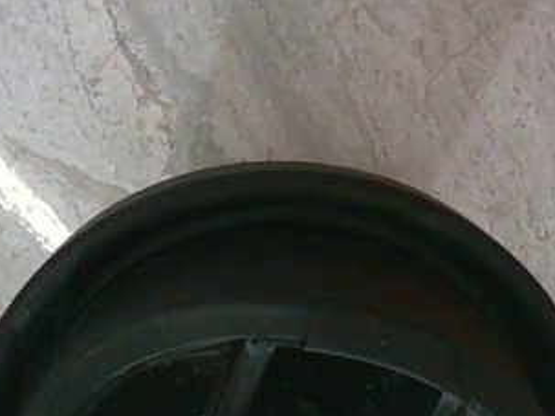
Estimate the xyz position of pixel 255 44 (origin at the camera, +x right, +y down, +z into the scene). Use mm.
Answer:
(-6, -42, 193)

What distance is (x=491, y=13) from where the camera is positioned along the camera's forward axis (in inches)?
7.65

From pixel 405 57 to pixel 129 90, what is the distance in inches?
2.90

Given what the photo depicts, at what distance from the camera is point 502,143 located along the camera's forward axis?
7.91 inches

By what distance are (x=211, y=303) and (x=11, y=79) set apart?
14.2cm

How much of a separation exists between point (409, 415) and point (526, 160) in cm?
14.1

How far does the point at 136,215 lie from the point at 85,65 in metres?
0.12

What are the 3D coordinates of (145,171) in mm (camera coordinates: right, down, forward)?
(-36, -10, 198)

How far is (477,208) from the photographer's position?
204 mm

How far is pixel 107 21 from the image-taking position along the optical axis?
190mm

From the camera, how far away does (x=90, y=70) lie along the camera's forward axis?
0.630ft

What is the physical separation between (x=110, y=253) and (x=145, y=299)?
0.040 feet

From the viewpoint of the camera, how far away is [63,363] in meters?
0.08

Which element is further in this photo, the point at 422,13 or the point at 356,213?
the point at 422,13

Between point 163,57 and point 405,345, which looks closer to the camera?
point 405,345

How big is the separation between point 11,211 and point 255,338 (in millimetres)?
145

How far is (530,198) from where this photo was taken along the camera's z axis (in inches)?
8.04

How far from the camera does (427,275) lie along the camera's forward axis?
8.4 cm

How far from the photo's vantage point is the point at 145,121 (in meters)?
0.20

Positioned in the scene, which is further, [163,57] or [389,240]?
[163,57]

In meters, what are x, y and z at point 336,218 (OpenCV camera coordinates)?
(0.007, 0.001, 0.087)
